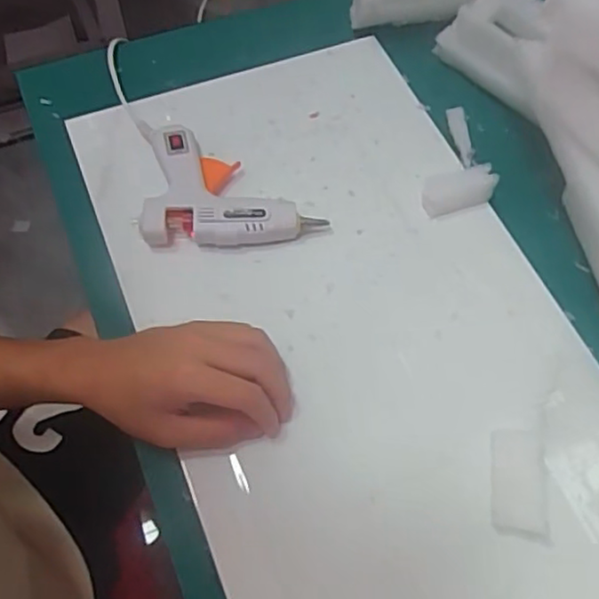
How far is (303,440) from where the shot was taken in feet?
1.427

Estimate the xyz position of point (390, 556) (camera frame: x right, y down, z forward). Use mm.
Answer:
(58, 164, 407)

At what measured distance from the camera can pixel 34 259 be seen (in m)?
1.405

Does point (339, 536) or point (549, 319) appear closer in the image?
point (339, 536)

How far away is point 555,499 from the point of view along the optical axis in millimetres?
409

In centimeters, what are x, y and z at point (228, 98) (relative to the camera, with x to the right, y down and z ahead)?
(-6.3, -18.1, 57.8)

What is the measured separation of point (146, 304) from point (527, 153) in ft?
1.177

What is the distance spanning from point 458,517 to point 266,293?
20.6 cm

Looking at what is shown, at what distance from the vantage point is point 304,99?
578 millimetres

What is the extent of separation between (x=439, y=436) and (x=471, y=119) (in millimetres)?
307

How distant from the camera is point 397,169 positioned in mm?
534

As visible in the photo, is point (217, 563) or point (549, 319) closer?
point (217, 563)

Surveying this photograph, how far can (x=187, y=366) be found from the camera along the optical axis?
1.271 feet

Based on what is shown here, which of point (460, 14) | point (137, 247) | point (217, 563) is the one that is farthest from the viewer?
point (460, 14)

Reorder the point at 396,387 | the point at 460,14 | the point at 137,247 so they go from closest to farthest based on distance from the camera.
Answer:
the point at 396,387, the point at 137,247, the point at 460,14

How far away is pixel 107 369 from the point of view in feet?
1.343

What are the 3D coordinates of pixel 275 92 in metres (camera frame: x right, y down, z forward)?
(-0.021, -0.188, 0.584)

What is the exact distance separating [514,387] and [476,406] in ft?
0.102

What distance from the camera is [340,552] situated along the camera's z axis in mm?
410

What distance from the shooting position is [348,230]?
20.27 inches

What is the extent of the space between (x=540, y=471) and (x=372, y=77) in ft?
1.240

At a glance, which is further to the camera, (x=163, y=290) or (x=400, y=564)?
(x=163, y=290)

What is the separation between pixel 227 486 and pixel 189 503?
0.026 metres
